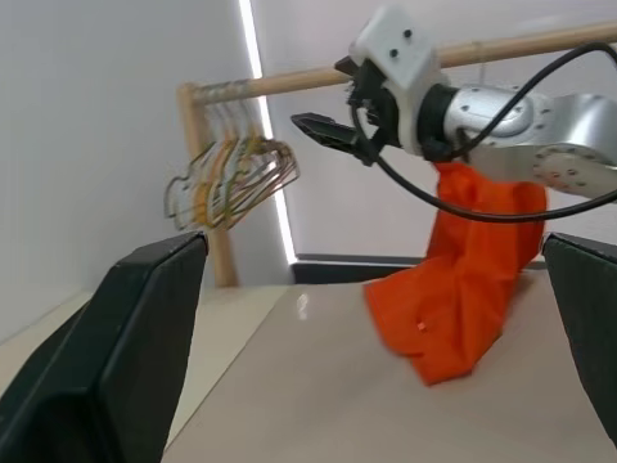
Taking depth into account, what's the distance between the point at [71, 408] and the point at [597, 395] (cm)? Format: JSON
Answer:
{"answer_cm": 8.1}
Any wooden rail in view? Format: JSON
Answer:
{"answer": true}
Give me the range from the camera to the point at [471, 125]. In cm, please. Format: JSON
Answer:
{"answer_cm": 34.6}
